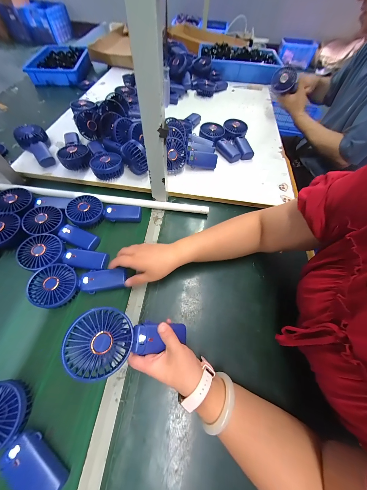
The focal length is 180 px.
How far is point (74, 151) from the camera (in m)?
0.530
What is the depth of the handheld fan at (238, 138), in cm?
64.0
